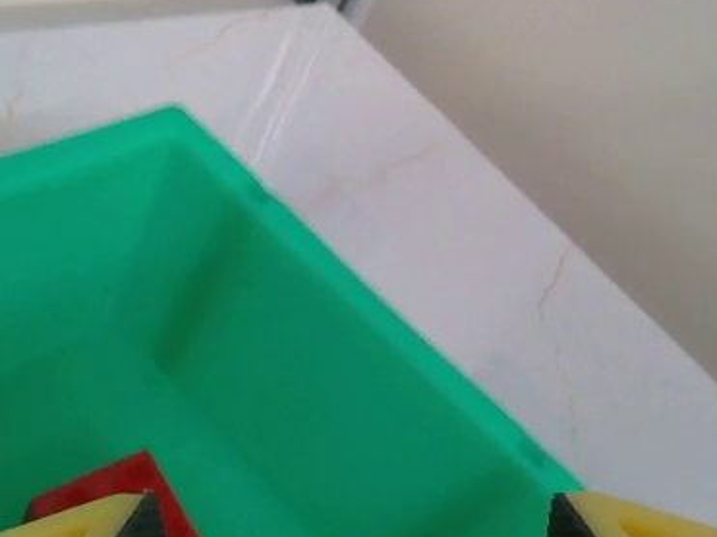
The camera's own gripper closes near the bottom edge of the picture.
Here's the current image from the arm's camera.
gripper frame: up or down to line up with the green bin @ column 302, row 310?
Down.
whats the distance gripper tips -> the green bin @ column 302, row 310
About 0.097 m.
